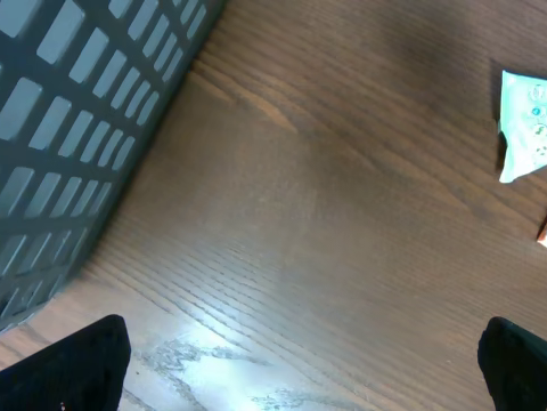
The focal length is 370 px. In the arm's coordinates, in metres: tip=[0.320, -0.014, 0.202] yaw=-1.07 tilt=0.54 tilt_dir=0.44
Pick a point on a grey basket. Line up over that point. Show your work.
Grey basket: at (60, 70)
Where the gripper would land: (292, 269)
Gap right in the image ≈ -0.104 m
Gap up in the image ≈ 0.099 m
Image right, in the arm's axes = (cos(yaw), sin(yaw)) = (cos(-1.07), sin(-1.07)) = (0.480, -0.877)
Image up, in the arm's axes = (-sin(yaw), cos(yaw)) = (0.877, 0.480)
Move = gap right · image right + gap up · image up = -0.104 · (0.480, -0.877) + 0.099 · (0.877, 0.480) = (0.037, 0.139) m
Target = tip + move = (0.320, -0.014) + (0.037, 0.139) = (0.357, 0.125) m
Length of the move = √(0.037² + 0.139²) = 0.144 m
Lined up already (within 0.02 m)? 0.144 ≥ 0.02, so no
